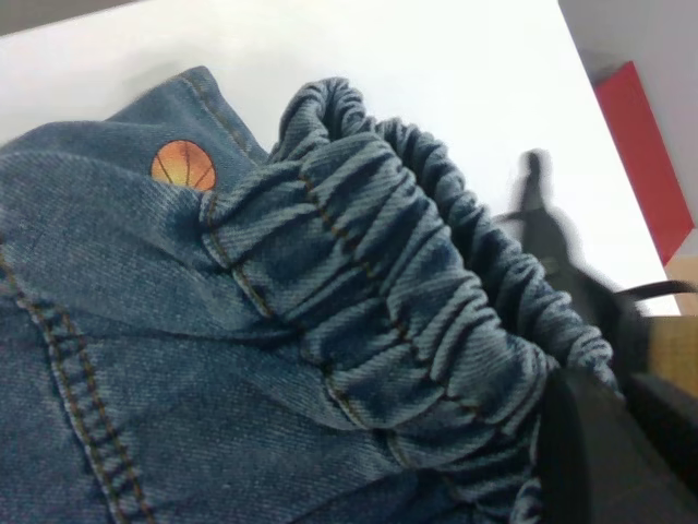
camera to the spot at pixel (675, 164) distance pls
Measure in centimetres.

149

camera to the spot at pixel (405, 109) distance pls
Measure in centimetres.

47

camera to the spot at pixel (207, 112) distance pls
Measure in centimetres.

35

